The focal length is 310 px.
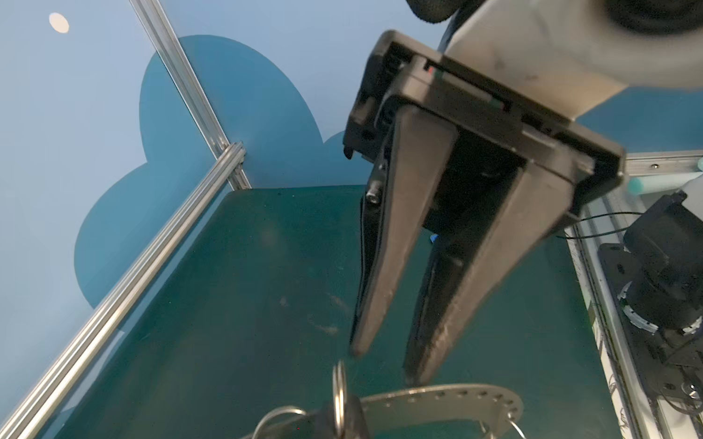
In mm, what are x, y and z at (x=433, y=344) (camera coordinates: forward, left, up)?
(94, -24, -35)

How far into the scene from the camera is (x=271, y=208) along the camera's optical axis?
70.6 cm

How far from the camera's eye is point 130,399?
0.448m

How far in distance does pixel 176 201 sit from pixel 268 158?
22.2 centimetres

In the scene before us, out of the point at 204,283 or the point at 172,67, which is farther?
the point at 172,67

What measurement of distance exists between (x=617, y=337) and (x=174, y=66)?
82.4 centimetres

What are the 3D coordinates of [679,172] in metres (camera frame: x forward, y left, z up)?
(0.550, -0.541, 0.072)

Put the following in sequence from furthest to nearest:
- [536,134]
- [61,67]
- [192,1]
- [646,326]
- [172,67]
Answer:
[172,67] > [192,1] > [61,67] > [646,326] > [536,134]

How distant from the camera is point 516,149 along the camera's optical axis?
10.7cm

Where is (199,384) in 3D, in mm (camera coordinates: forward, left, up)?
(445, 225, -226)

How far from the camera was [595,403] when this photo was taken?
13.64 inches

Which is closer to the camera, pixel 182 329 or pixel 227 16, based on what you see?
pixel 182 329

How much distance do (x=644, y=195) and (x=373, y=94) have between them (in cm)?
60.2

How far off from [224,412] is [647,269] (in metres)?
0.525

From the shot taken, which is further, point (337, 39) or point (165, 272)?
point (165, 272)

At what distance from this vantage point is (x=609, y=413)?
33.9 centimetres

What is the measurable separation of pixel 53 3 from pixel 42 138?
0.185 meters

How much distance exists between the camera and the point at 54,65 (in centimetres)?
45.2

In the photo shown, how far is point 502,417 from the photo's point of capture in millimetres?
99

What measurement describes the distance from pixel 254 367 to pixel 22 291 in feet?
1.079

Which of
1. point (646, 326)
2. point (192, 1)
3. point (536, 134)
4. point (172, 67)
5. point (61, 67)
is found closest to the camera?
point (536, 134)

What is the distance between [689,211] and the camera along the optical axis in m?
0.320

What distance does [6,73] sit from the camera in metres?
0.401
